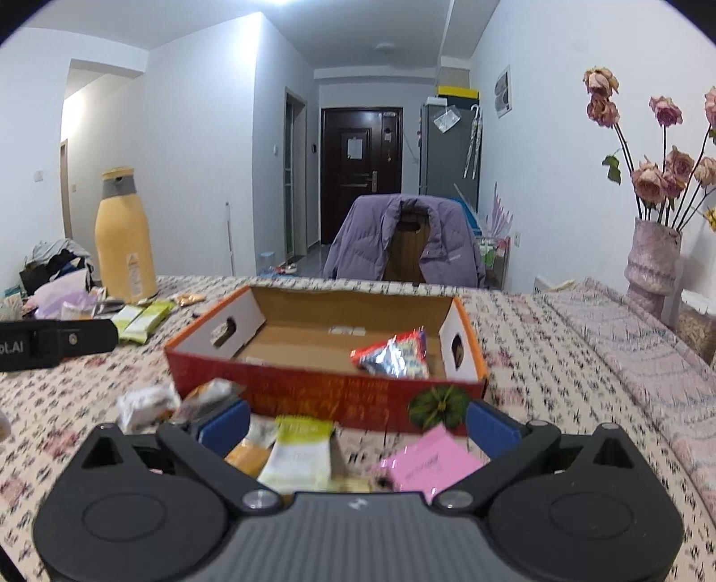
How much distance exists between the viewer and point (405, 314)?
50.3 cm

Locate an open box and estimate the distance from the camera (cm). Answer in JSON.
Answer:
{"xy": [322, 389], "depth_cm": 30.0}

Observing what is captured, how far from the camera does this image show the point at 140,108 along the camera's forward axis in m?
2.304

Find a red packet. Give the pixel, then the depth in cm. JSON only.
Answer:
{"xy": [394, 356], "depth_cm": 39.1}

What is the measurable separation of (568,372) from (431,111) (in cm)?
301.3

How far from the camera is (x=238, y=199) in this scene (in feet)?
8.762

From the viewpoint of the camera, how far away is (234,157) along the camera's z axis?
2.514 m

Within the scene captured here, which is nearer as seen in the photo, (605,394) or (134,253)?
(605,394)

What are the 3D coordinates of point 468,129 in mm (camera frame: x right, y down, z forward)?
(1016, -1806, 2600)

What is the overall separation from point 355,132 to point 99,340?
16.321 feet

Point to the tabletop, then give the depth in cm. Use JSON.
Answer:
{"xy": [559, 358], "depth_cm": 45.2}

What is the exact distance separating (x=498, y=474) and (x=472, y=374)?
0.863 ft

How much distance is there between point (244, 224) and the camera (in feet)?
9.053

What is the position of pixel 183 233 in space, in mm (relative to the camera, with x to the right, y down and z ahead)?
(-1700, -877, 2813)

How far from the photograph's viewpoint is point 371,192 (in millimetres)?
4593

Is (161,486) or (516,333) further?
(516,333)

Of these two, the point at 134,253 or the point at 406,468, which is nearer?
the point at 406,468

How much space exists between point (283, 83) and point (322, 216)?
2213 millimetres

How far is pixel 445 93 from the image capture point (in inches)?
103.00

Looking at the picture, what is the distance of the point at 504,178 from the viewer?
204.0cm
